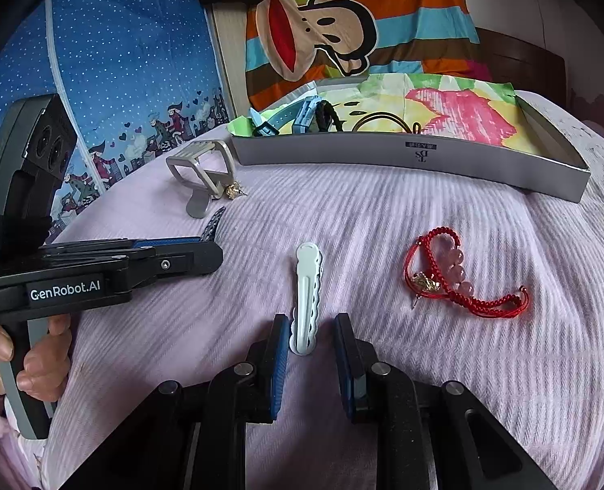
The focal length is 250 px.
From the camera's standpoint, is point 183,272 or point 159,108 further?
point 159,108

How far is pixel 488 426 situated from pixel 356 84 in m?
0.440

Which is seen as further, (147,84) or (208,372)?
(147,84)

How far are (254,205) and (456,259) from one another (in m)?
0.130

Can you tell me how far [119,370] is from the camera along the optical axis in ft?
0.279

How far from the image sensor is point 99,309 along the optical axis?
11.5cm

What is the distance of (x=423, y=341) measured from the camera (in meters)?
0.083

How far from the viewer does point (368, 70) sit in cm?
99.5

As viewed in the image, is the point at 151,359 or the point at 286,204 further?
the point at 286,204

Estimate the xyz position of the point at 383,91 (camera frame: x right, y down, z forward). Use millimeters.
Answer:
(123, -238, 316)

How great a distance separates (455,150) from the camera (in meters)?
0.145

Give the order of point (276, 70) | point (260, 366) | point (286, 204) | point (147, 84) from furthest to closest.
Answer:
point (276, 70) → point (147, 84) → point (286, 204) → point (260, 366)

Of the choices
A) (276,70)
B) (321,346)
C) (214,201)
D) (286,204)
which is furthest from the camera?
(276,70)

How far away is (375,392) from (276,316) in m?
0.054

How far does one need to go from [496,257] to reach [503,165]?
0.094 metres

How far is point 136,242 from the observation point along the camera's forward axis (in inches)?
5.34

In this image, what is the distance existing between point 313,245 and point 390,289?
4.4 centimetres

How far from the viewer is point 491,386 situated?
0.058m

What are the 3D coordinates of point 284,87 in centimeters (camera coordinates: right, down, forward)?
(-9.7, -83.0, 111.9)

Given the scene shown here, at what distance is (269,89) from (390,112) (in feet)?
3.803

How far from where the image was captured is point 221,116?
1074mm

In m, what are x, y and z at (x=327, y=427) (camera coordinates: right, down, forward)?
(0.009, 0.065, 0.071)

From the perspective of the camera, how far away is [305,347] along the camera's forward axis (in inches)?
3.86
